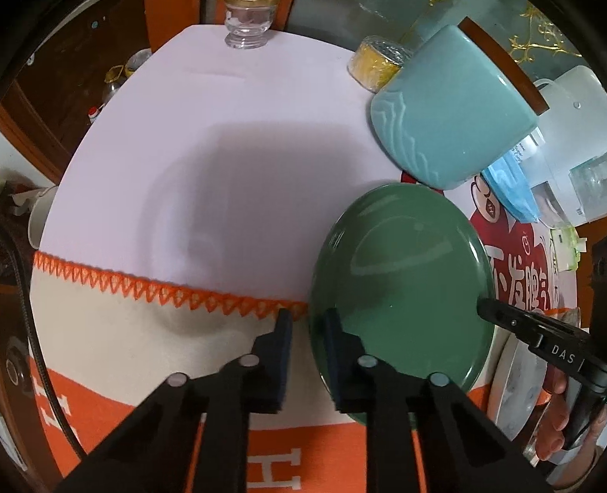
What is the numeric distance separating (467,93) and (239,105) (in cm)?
15.6

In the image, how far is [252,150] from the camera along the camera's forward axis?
146 millimetres

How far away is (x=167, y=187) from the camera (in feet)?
0.413

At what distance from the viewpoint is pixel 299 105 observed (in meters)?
0.167

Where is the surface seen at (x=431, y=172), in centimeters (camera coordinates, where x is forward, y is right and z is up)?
(14.6, 9.2, 5.4)

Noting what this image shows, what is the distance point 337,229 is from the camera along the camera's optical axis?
0.135 meters

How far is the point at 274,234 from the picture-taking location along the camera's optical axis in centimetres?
13.7

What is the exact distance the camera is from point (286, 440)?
0.108 meters

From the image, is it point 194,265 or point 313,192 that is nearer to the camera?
point 194,265

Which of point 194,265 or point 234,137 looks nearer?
point 194,265

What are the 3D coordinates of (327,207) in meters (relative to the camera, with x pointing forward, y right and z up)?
(0.151, 0.015, 0.025)

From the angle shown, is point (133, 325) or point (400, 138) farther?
point (400, 138)

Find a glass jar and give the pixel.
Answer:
[245, 30]

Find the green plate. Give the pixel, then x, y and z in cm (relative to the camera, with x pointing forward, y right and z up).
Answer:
(405,280), at (14.6, 6.8, -2.2)

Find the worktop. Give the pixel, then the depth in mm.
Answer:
[228, 149], 142 mm

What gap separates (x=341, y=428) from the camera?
0.389 ft

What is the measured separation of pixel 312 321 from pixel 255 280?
3.8 cm

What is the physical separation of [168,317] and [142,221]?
59 millimetres

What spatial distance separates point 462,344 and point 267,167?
0.202 metres

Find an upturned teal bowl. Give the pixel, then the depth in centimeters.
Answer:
(451, 107), 10.2 centimeters

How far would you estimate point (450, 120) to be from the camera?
10.7 cm
